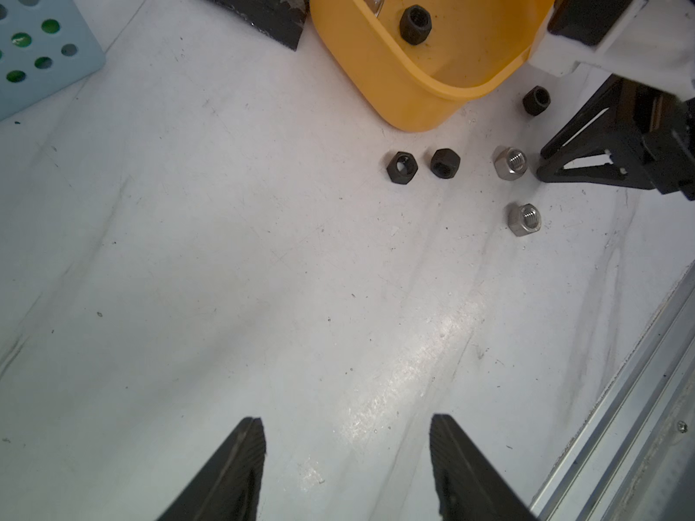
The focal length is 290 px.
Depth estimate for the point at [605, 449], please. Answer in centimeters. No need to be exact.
The camera is 27 cm from the point at [605, 449].
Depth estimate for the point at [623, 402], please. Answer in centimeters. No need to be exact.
The camera is 28 cm from the point at [623, 402].
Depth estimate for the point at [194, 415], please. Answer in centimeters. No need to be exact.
The camera is 18 cm from the point at [194, 415].
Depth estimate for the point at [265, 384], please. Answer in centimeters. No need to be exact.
The camera is 19 cm from the point at [265, 384].
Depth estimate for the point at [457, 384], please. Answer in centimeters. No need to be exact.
The camera is 23 cm from the point at [457, 384].
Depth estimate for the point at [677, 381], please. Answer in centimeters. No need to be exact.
The camera is 31 cm from the point at [677, 381].
